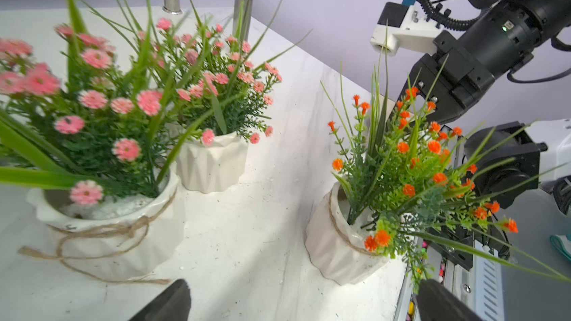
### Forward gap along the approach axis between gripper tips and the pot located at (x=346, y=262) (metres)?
0.097

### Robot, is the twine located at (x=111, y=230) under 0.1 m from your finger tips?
No.

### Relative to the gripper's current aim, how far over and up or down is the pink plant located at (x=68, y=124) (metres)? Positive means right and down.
(-0.116, -0.054)

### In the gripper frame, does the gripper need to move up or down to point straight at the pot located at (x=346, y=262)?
down

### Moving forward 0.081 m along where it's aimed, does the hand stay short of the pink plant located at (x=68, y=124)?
No.

